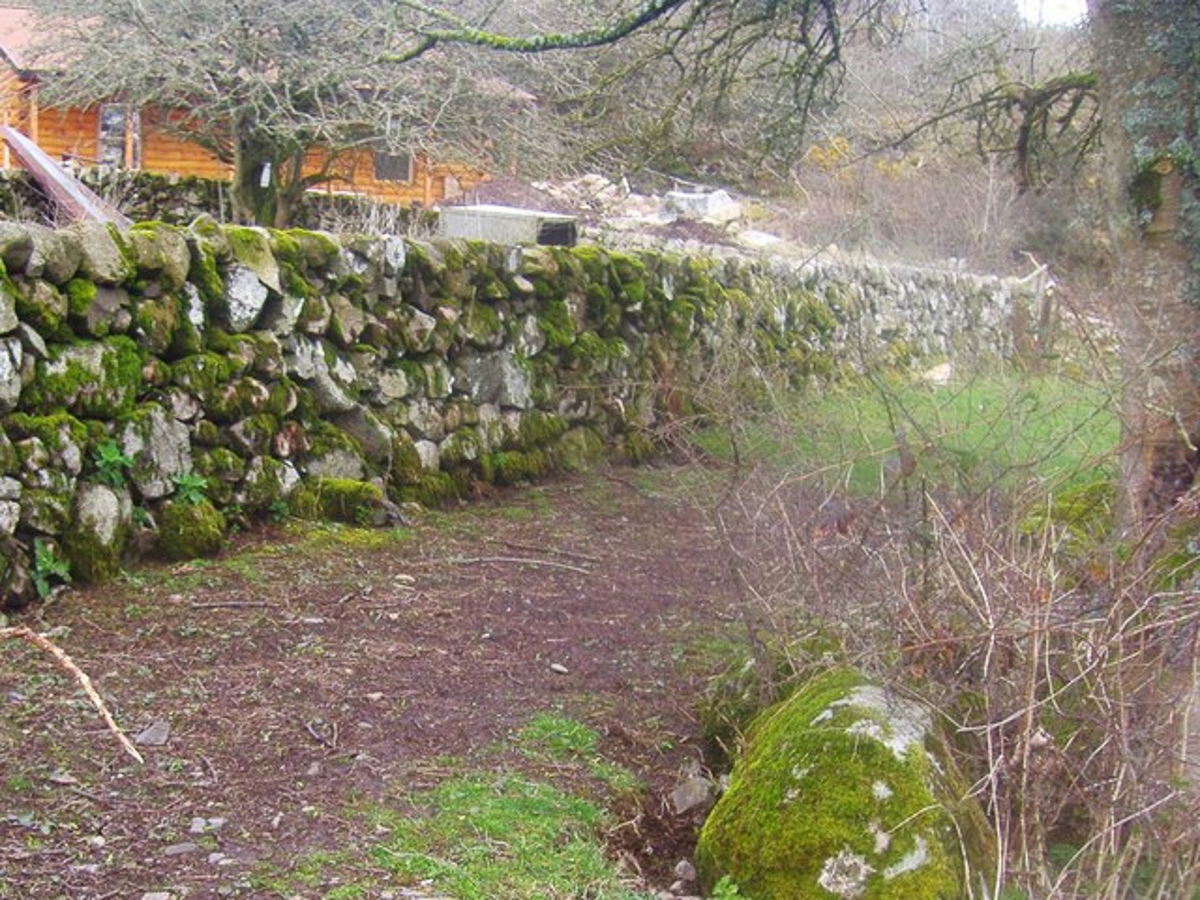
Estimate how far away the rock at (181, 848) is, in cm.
354.5
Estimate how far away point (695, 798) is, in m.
4.258
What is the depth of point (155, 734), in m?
4.242
